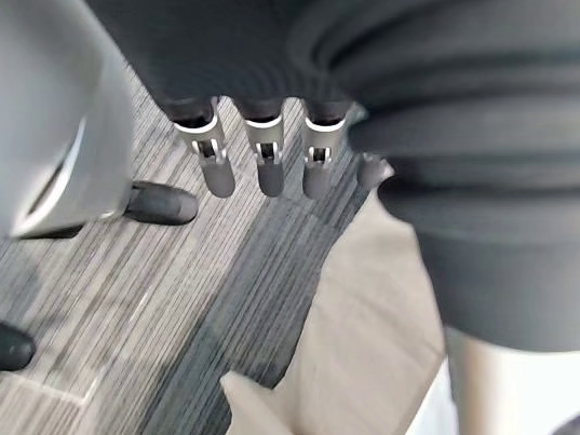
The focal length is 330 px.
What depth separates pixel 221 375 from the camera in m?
0.566

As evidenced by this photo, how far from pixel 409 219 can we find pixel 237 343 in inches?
22.31

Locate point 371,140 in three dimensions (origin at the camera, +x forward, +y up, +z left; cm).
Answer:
(6.4, 1.5, -1.6)

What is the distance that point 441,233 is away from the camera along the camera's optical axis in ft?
0.198

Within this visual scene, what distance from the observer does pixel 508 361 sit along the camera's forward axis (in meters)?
0.062

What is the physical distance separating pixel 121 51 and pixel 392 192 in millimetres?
71

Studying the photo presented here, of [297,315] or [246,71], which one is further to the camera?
[297,315]

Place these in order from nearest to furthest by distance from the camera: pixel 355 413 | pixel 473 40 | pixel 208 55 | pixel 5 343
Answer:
pixel 473 40, pixel 208 55, pixel 355 413, pixel 5 343

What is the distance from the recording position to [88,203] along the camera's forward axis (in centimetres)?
25.8

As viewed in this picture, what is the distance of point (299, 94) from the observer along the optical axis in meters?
0.087

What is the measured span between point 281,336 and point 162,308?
8.32 inches

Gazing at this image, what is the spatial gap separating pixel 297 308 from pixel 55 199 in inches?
18.36

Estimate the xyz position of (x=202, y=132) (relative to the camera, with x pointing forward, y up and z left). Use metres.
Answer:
(0.128, 0.033, 0.034)

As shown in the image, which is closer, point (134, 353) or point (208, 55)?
point (208, 55)

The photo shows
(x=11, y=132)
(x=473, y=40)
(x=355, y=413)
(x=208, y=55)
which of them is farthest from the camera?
(x=355, y=413)

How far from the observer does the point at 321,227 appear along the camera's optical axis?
0.616 m

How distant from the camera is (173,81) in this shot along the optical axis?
0.088 meters

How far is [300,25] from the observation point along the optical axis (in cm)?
6.1

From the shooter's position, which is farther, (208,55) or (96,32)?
(96,32)

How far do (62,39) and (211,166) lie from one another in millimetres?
94

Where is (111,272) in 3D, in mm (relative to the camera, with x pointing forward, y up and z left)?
(524, -87, 282)

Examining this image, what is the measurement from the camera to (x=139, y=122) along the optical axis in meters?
0.526

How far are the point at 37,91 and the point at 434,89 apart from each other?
0.175 meters
